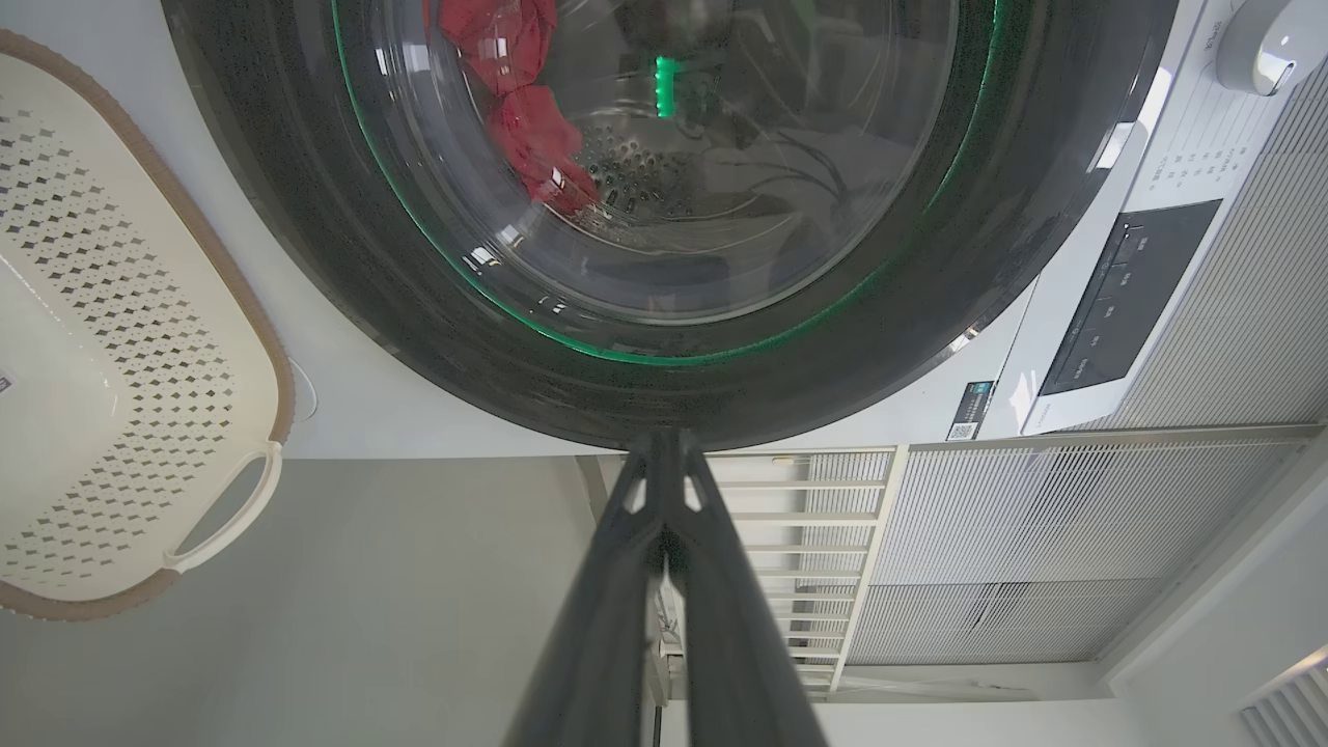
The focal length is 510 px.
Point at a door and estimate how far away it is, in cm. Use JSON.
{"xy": [312, 239], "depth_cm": 30.7}
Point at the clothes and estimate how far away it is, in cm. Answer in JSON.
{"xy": [529, 125], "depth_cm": 35.5}
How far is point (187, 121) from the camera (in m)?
0.308
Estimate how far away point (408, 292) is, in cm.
33.5
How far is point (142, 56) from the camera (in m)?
0.288
